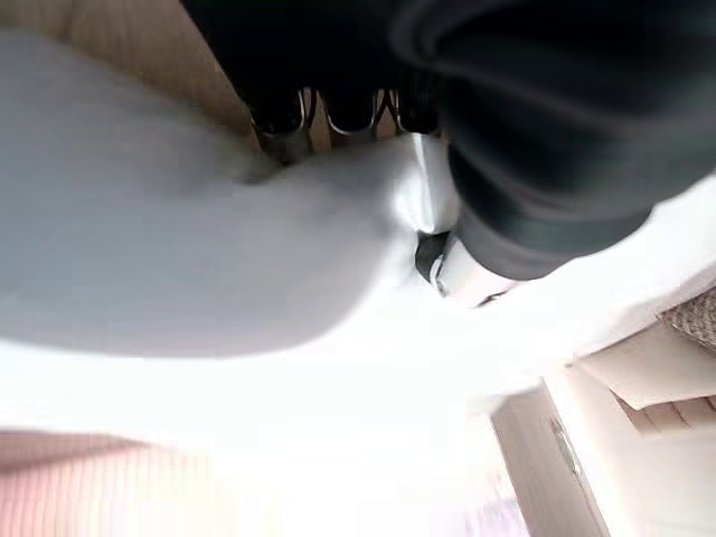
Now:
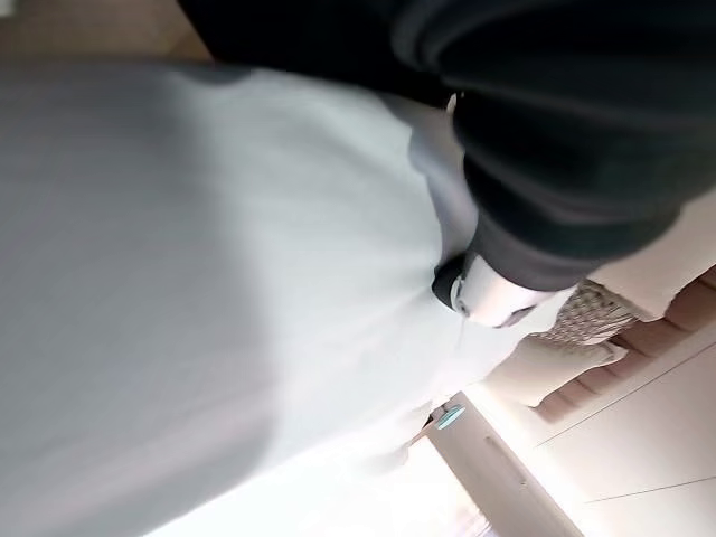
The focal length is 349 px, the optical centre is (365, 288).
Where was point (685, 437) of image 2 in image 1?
out of view
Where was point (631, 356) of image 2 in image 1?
out of view
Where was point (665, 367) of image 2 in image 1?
out of view
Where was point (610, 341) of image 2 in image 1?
out of view
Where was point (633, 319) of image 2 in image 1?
out of view
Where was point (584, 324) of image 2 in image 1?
out of view
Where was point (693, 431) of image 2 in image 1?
out of view
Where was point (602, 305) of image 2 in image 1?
out of view
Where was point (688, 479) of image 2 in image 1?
out of view
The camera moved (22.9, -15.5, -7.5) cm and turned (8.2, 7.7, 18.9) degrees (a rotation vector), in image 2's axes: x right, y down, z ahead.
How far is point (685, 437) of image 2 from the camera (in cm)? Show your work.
Match in image 1: out of view, so can't triangulate
Depth ~ 106.3 cm
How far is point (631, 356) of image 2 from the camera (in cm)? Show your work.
Match in image 1: out of view, so can't triangulate
Depth ~ 110.5 cm
